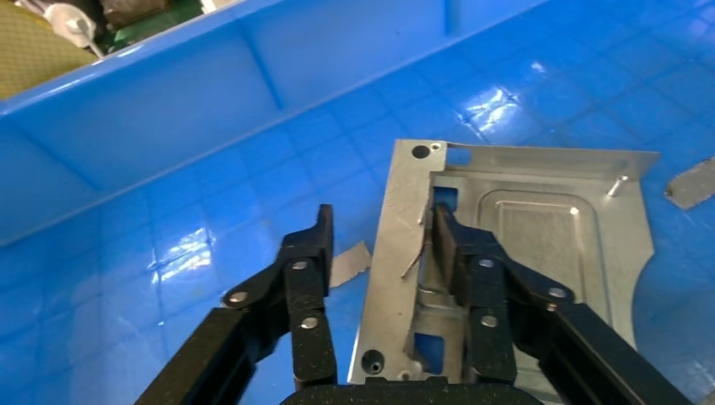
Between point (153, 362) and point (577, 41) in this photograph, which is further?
point (577, 41)

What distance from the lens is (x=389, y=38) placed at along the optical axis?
284mm

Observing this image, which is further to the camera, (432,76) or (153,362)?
(432,76)

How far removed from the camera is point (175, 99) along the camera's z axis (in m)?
0.252

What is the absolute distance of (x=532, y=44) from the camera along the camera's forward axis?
296 millimetres

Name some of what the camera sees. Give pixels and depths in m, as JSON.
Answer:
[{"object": "blue bin", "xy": [168, 102], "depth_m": 0.251}]

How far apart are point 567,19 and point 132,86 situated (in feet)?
1.107

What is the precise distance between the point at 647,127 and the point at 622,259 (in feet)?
0.346

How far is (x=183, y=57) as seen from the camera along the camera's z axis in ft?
0.763

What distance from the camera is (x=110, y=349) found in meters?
0.220

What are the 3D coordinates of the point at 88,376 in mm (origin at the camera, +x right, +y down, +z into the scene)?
(-159, 100, 214)

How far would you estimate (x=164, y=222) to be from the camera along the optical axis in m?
0.266

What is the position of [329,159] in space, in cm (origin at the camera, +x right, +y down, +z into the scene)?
(-2.1, -3.5, 26.9)

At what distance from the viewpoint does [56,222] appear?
0.286 m

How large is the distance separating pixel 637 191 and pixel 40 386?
1.204ft

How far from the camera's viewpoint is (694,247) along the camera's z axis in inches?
7.56

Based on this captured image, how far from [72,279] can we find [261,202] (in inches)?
5.61
